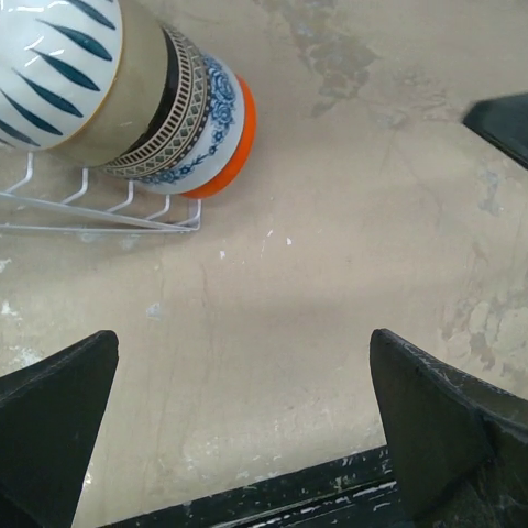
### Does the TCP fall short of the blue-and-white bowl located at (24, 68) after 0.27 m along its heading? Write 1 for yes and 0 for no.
0

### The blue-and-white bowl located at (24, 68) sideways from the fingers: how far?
left 106 mm

